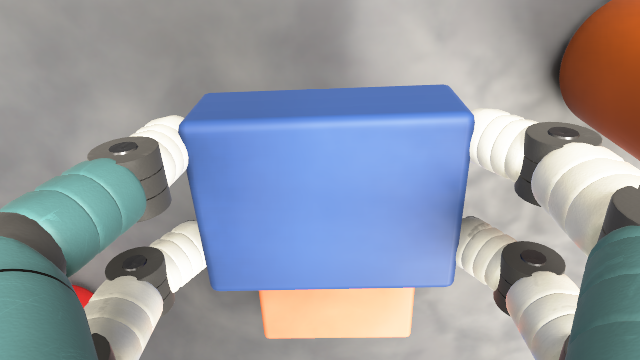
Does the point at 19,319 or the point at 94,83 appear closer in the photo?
the point at 19,319

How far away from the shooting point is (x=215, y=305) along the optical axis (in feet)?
0.88

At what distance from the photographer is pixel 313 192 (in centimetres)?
12.4

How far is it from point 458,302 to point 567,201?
0.627 ft

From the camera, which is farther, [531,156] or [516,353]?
[516,353]

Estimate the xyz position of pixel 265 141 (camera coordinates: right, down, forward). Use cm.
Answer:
(-1.5, -1.0, 11.7)

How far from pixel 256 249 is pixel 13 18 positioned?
0.510 ft

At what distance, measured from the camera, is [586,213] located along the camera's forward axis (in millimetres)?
82

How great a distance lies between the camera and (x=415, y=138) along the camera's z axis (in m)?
0.12

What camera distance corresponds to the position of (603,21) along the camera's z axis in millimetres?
171

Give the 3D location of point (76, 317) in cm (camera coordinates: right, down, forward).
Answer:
(-3.5, 2.0, 6.2)

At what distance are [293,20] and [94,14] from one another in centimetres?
8.6

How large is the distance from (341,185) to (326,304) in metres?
0.12

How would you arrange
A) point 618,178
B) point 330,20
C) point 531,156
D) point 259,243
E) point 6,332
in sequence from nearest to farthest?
point 6,332 < point 618,178 < point 531,156 < point 259,243 < point 330,20

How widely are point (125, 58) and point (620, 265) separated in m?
0.20

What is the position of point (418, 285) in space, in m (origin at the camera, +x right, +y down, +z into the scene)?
(0.032, 0.034, 0.140)

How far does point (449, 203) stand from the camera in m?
0.12

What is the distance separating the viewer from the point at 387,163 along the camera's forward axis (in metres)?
0.12

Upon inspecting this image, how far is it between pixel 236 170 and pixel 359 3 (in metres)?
0.10

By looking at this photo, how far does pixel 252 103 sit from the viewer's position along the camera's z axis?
127 millimetres

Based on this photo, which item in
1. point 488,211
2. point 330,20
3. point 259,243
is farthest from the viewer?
point 488,211

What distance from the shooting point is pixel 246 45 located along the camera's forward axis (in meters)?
0.19

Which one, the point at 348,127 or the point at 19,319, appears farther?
the point at 348,127
